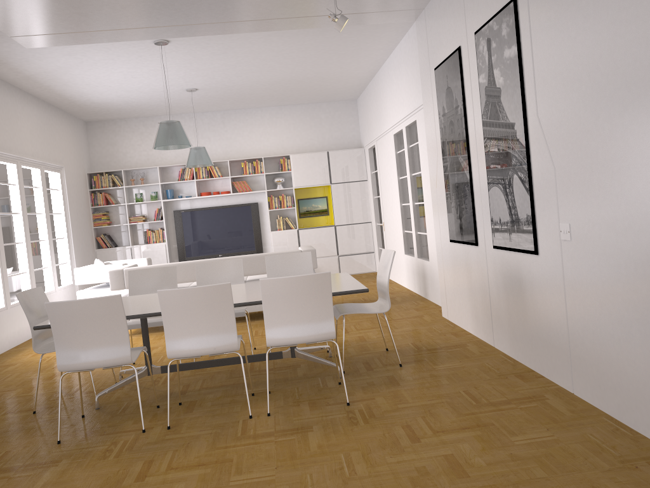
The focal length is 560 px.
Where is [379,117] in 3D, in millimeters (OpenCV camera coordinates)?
(922, -1918, 9451)

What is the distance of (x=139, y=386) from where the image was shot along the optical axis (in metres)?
4.78

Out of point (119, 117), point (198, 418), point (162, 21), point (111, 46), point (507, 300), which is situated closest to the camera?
point (198, 418)

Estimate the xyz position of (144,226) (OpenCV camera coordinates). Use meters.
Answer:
(-3.55, -0.11, 11.07)

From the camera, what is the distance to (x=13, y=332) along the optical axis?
7.12 meters

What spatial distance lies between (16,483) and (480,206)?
3.89 metres

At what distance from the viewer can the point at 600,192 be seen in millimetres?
3107

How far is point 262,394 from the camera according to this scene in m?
4.24

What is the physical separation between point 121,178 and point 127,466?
865 centimetres

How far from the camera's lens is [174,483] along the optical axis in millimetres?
2921

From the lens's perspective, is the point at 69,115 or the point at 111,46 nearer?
the point at 111,46

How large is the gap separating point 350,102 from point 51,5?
7.25 meters

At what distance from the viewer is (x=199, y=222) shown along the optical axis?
11086 mm

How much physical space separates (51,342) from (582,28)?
4510mm

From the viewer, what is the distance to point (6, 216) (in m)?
7.37

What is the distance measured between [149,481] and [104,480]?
28cm

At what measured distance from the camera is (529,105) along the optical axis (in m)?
3.81

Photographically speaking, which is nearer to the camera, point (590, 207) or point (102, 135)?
point (590, 207)

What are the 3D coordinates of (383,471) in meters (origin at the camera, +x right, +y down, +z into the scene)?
(0.29, 1.20, 2.83)

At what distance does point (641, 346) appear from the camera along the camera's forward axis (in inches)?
114

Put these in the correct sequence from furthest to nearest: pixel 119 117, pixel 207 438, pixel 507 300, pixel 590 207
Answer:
pixel 119 117
pixel 507 300
pixel 207 438
pixel 590 207

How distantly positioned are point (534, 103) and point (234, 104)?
780 centimetres

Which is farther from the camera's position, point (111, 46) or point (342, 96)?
point (342, 96)
